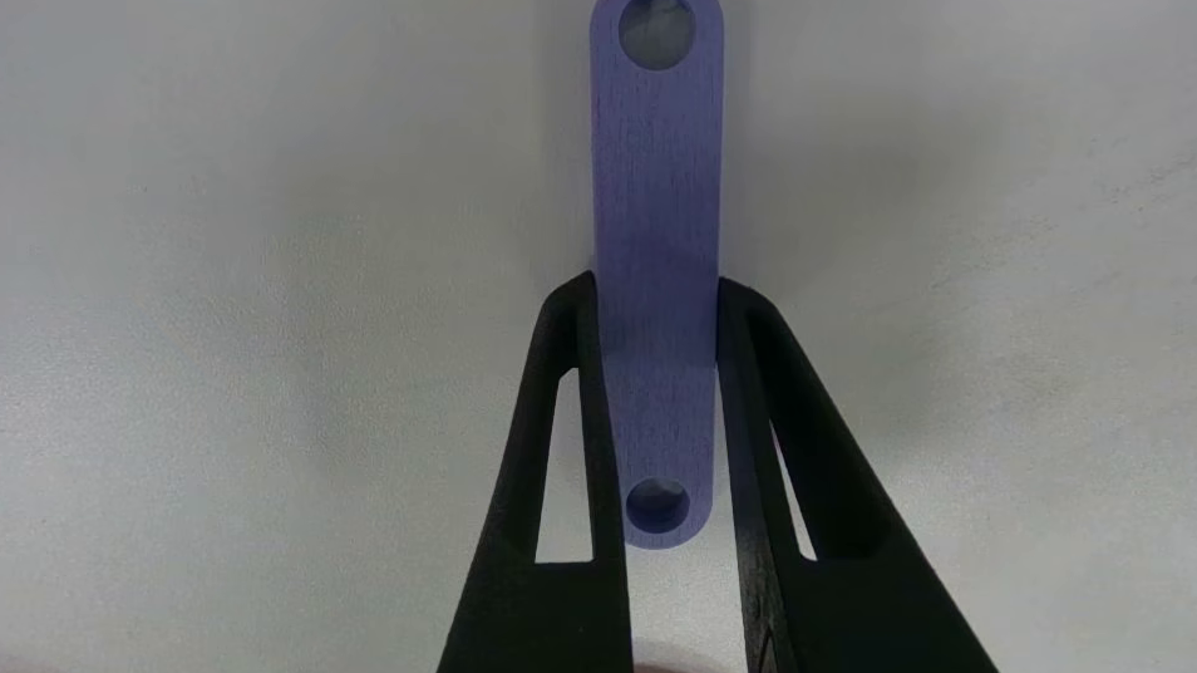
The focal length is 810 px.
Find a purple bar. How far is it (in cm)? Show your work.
Position in the image: (656, 145)
Opposite edges: (594, 255), (718, 255)
Span in pixels = 718 - 594 = 124 px
Real span ≈ 1.7 cm
Depth = focal length × real span / span in pixels = 810 × 1.7 / 124 = 11.1 cm
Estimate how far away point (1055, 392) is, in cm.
13.4
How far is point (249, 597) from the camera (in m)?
0.140
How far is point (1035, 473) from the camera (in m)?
0.139
